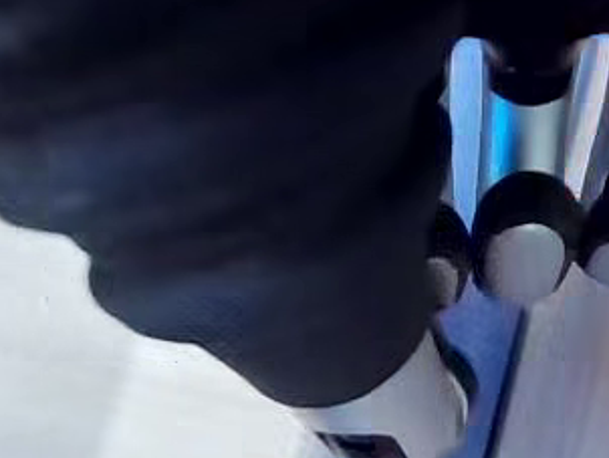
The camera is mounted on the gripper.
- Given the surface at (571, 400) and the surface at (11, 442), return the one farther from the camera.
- Looks like the surface at (11, 442).
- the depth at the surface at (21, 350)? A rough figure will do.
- Looks like 0.36 m.
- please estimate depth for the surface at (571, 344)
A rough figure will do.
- Close to 0.15 m.
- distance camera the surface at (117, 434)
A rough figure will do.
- Maybe 0.35 m.
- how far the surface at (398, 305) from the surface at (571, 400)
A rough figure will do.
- approx 0.10 m
